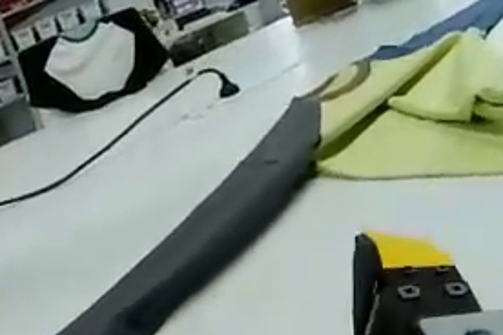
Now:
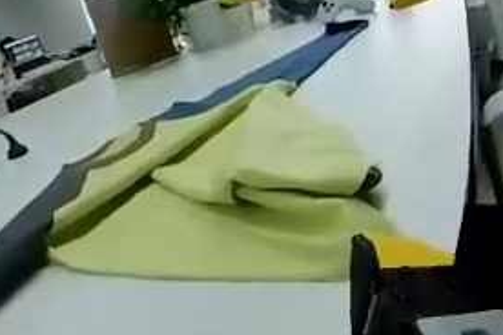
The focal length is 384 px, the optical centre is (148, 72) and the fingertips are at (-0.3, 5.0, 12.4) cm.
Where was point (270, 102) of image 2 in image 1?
[476, 44]
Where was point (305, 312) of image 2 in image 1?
out of view
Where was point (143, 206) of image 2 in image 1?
[388, 126]
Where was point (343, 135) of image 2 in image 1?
out of view
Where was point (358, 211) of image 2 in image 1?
out of view
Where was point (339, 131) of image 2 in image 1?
out of view
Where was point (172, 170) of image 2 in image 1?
[404, 98]
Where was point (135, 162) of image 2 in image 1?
[369, 93]
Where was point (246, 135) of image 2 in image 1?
[470, 66]
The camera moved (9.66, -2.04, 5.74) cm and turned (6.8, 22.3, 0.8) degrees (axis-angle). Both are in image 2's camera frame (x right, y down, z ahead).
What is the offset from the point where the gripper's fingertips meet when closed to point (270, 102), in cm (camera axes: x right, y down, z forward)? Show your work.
Match in image 1: (476, 44)
Lens distortion: too large to triangulate
Depth by eye ≈ 36.3 cm
Right of the camera ≈ 12.0 cm
Down from the camera ≈ 3.0 cm
Offset = (right, down, depth) - fingertips = (12.0, 3.0, 36.3) - (-0.3, 5.0, 12.4) = (12.3, -2.0, 23.9) cm
If I closed now, would that point be between the fingertips? no
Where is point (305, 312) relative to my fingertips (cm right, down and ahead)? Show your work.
Match in image 1: out of view, so can't triangulate
Depth by eye ≈ 13.8 cm
Right of the camera ≈ 7.1 cm
Down from the camera ≈ 10.9 cm
Offset = (right, down, depth) - fingertips = (7.1, 10.9, 13.8) - (-0.3, 5.0, 12.4) = (7.4, 5.9, 1.4) cm
If I closed now, would that point be between the fingertips? no
